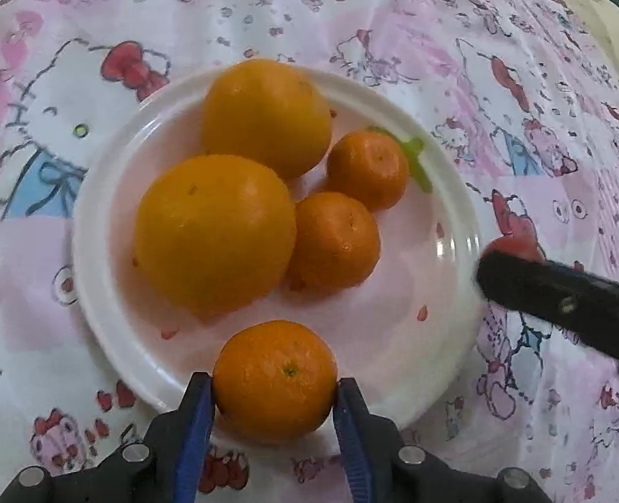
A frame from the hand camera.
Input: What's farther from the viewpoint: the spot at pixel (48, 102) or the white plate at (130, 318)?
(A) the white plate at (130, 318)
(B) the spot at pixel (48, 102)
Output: (B) the spot at pixel (48, 102)
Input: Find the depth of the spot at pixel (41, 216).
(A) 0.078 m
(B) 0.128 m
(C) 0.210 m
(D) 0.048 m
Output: (B) 0.128 m
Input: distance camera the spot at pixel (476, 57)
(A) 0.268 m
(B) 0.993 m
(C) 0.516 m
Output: (A) 0.268 m
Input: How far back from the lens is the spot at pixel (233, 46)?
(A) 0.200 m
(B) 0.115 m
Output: (A) 0.200 m
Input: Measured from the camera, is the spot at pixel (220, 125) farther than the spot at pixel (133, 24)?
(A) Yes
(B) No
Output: (B) No
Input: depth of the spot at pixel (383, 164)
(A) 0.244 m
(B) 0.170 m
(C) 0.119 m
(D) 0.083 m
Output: (B) 0.170 m
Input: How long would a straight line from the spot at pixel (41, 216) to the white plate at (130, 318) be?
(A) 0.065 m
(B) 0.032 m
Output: (A) 0.065 m
